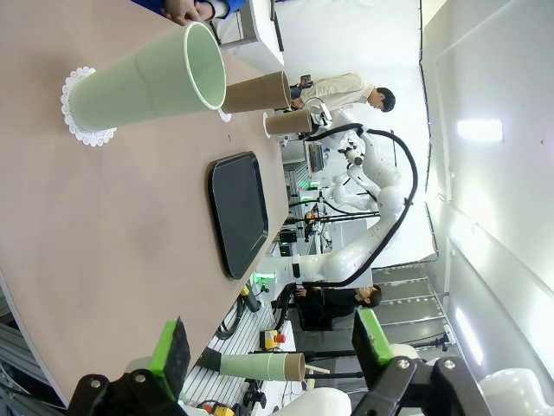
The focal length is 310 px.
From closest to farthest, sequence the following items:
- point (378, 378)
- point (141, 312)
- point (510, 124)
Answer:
point (378, 378), point (141, 312), point (510, 124)

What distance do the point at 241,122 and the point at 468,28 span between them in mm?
2808

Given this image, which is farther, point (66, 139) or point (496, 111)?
point (496, 111)

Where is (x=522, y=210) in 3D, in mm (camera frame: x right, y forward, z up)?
(2072, 2043, 5)

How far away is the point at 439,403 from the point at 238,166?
73.6 cm

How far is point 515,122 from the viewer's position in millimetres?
1951

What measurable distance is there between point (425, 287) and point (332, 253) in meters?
4.236

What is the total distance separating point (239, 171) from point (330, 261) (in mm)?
577

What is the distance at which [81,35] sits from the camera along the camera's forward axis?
0.936 feet

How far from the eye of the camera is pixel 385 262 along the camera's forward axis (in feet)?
12.489

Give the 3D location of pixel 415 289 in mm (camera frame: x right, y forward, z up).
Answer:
(2301, 4653, -1287)

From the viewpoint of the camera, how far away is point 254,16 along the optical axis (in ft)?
3.847

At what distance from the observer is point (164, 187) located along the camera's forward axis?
46.1 cm

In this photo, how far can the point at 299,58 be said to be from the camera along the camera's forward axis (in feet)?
9.904

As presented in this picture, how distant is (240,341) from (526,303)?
98.14 inches

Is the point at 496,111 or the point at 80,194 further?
the point at 496,111

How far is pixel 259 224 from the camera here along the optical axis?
2.948 feet

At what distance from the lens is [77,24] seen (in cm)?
27.5

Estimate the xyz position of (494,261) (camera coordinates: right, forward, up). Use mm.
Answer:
(2218, 2590, -508)

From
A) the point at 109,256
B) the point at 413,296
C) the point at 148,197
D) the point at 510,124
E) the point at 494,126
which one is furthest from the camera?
the point at 413,296

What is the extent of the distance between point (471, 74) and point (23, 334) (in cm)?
346.7

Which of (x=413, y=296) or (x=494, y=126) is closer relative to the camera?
(x=494, y=126)

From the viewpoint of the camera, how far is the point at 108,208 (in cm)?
33.8
